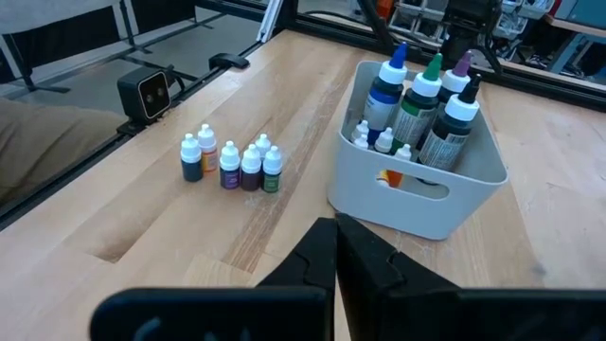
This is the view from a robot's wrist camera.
> From the camera, how far is the surface at [512, 84]?
That's 60.0 cm.
> Tell me the distance from the camera to the surface at [317, 179].
Roughly 32.2 cm from the viewpoint.
> Based on this photo, what's the distance between the surface at [512, 84] and the surface at [86, 203]?
Somewhere around 71.4 cm.
> Does the surface at [281, 135] lie beyond 80 cm of the camera? (yes/no)
No
> Report the point-to-point distance between the surface at [147, 42] and the surface at [54, 229].
roughly 264.5 cm
> Compared with the surface at [54, 229], is the surface at [171, 134] farther from the camera? (yes/no)
Yes
> From this vantage point, how far off is the surface at [147, 42]?
241.0 cm from the camera.
